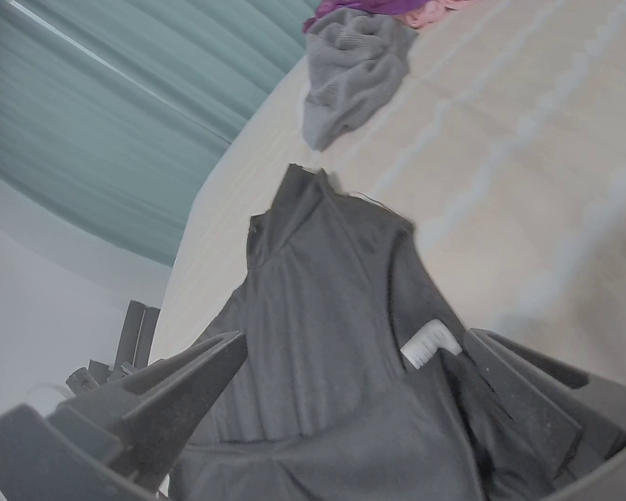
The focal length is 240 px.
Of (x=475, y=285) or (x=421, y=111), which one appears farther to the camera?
(x=421, y=111)

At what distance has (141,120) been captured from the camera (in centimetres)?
132.5

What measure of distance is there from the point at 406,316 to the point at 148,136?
1962mm

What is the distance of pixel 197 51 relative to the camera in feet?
3.431

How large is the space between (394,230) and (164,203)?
2.231 metres

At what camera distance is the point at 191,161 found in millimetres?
1633

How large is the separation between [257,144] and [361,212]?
58.2 cm

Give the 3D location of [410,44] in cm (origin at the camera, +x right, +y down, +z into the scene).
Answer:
(13.8, -30.7, 25.9)

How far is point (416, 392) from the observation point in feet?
0.377

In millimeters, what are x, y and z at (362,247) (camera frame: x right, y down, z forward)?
(39, -2, 186)

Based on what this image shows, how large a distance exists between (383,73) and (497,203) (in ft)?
0.706

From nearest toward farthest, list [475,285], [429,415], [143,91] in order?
[429,415] < [475,285] < [143,91]

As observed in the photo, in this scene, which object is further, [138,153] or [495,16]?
[138,153]

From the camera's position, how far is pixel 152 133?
141.2cm

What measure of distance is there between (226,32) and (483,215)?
5.192 feet

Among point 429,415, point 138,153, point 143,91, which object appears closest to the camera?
point 429,415

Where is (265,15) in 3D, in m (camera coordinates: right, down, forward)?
(-0.319, -1.262, 0.944)

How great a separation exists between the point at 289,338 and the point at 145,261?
9.137 ft

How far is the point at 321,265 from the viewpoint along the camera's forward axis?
0.778ft

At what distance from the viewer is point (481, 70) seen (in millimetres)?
154

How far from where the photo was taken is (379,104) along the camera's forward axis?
0.817 feet

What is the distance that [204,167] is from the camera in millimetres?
1685

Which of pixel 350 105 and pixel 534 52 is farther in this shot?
pixel 350 105
